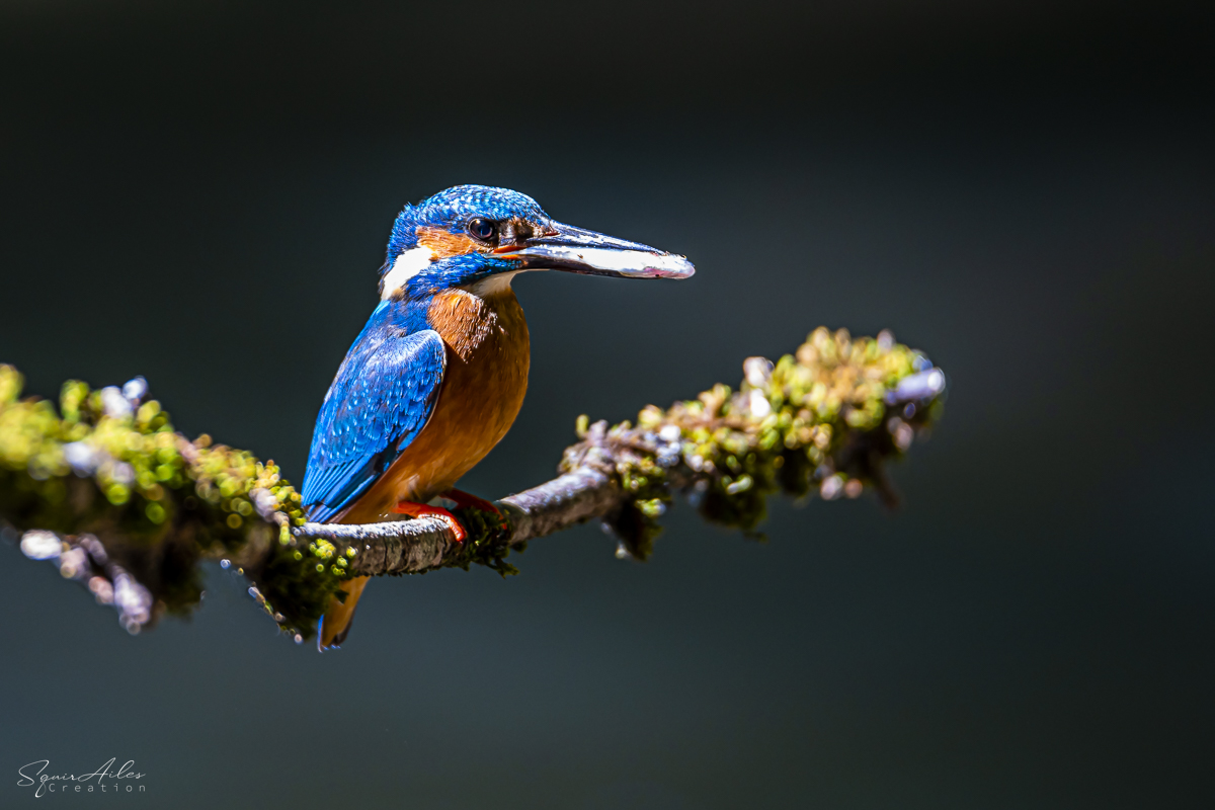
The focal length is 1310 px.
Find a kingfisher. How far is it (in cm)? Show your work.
Position in the image: (443, 360)
Opposite edges: (320, 645), (539, 208)
Apparent size = √((539 - 320)² + (645 - 208)²) = 489 px
Physical size ≈ 11.5 cm
Depth = focal length × physical size / apparent size = 1310 × 11.5 / 489 = 30.8 cm
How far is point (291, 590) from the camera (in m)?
0.256
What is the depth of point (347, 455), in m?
0.304
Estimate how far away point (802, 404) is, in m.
0.368
